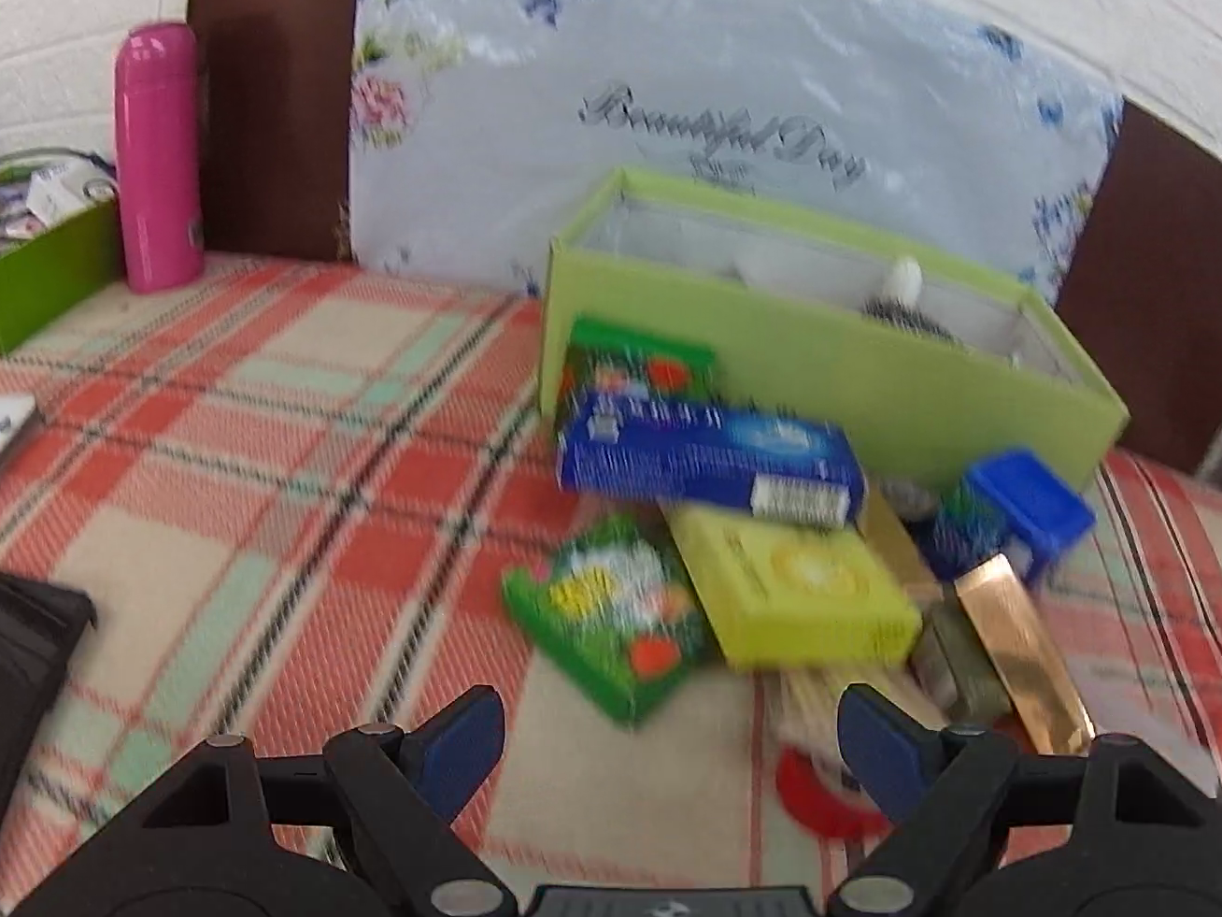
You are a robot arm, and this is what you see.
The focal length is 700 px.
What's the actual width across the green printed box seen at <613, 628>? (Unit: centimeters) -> Approximately 5.5 centimeters
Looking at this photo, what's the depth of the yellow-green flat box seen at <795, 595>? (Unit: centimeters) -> Approximately 21.3 centimeters
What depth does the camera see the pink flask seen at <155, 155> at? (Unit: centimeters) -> Approximately 31.8 centimeters
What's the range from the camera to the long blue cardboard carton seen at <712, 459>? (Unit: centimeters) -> Approximately 24.3 centimeters
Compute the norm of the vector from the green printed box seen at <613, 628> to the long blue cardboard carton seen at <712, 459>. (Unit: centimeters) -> Approximately 6.9 centimeters
